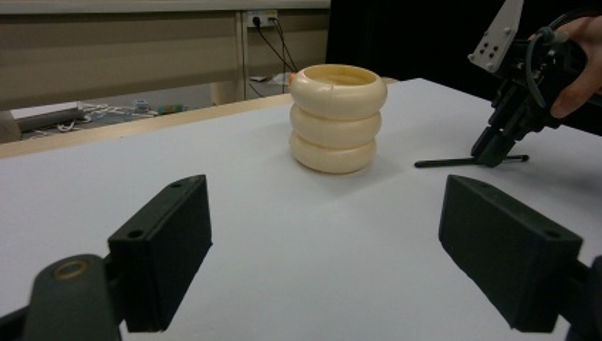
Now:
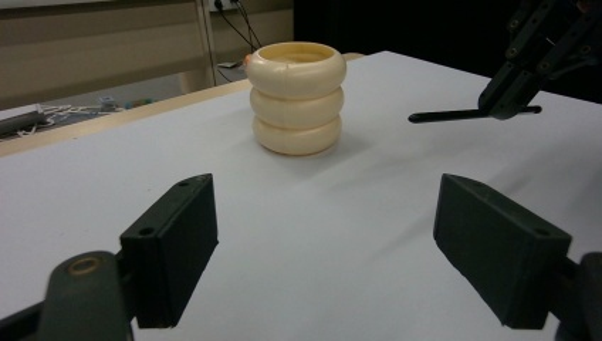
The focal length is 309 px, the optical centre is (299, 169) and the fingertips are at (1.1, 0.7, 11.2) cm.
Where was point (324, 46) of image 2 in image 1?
[366, 70]
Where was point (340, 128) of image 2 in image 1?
[374, 151]
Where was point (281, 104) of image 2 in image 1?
[321, 123]
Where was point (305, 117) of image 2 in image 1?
[343, 137]
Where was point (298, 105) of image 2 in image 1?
[338, 125]
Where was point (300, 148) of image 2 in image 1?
[334, 166]
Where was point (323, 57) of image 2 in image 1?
[364, 81]
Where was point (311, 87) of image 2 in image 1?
[352, 109]
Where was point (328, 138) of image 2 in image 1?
[363, 159]
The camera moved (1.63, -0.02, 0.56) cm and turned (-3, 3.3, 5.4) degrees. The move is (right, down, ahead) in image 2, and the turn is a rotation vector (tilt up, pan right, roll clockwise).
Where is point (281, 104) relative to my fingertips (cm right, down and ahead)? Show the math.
In image 1: (321, 123)
Lens distortion: small
Corrected for the turn = (321, 123) rotated by (3, -3.3, -5.4) degrees = (298, 105)
Disparity in x = 298 - 281 = 17 px
Pixels from centre = 298 - 299 = -1 px
Depth = (focal length × move right - pixels from centre × move ahead) / disparity = (309 × 1.63 - (-1) × 0.56) / 17 = (503.67 - (-0.56)) / 17 = 504.23 / 17 = 29.7 cm
Right of the camera = (x - centre x) × depth / focal length = (281 - 299) × 29.7 / 309 = -1.7 cm
Down from the camera = (y - centre y) × depth / focal length = (104 - 169) × 29.7 / 309 = -6.2 cm
From the fingertips = (right, down, depth) - fingertips = (-1.7, -6.2, 29.7) - (1.1, 0.7, 11.2) = (-2.8, -6.9, 18.5) cm
Would the fingertips close on that exact spot? no
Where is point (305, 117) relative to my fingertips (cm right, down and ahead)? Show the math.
In image 1: (343, 137)
Lens distortion: small
Corrected for the turn = (343, 137) rotated by (3, -3.3, -5.4) degrees = (321, 118)
Disparity in x = 321 - 305 = 16 px
Pixels from centre = 321 - 299 = 22 px
Depth = (focal length × move right - pixels from centre × move ahead) / disparity = (309 × 1.63 - 22 × 0.56) / 16 = (503.67 - 12.32) / 16 = 491.35 / 16 = 30.7 cm
Right of the camera = (x - centre x) × depth / focal length = (305 - 299) × 30.7 / 309 = 0.6 cm
Down from the camera = (y - centre y) × depth / focal length = (117 - 169) × 30.7 / 309 = -5.2 cm
From the fingertips = (right, down, depth) - fingertips = (0.6, -5.2, 30.7) - (1.1, 0.7, 11.2) = (-0.5, -5.9, 19.5) cm
Would the fingertips close on that exact spot? no
